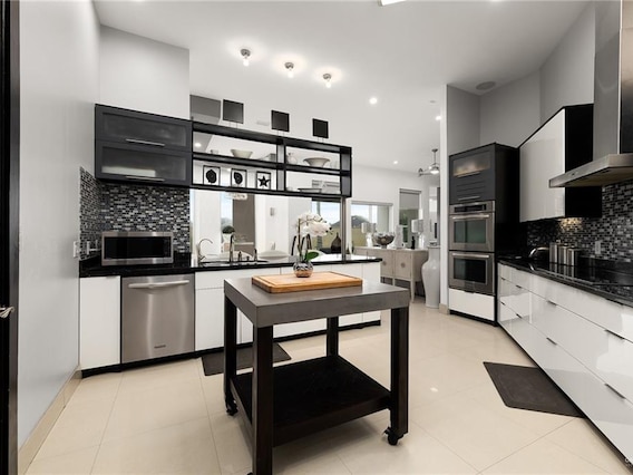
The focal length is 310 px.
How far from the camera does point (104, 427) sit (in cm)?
193

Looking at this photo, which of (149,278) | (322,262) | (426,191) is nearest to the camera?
(149,278)

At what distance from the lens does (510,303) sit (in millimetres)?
3205

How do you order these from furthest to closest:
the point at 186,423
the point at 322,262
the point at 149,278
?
1. the point at 322,262
2. the point at 149,278
3. the point at 186,423

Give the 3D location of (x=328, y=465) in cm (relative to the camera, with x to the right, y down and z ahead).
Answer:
(6, 115, 155)

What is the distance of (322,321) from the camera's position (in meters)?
3.53

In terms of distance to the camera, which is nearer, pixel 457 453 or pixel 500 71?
pixel 457 453

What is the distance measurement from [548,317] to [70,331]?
11.7 feet

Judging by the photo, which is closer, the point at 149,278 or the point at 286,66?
the point at 149,278

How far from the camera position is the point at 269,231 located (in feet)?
13.4

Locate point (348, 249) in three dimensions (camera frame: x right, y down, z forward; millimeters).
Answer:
(585, 208, 5496)

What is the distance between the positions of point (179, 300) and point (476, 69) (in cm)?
446

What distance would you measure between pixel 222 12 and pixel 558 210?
3.71 m

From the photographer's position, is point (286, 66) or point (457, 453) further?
point (286, 66)

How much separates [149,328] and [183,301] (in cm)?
33

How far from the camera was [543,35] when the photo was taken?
3.22 metres

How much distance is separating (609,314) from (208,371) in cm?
281

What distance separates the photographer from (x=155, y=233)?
2.99 meters

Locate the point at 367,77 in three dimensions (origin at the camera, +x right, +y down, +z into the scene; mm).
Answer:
(700, -2174, 4147)

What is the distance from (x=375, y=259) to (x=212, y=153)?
230cm

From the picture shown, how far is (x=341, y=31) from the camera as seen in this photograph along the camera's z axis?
322 centimetres

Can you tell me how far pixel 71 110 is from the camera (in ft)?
7.51

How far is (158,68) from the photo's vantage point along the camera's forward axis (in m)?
3.44
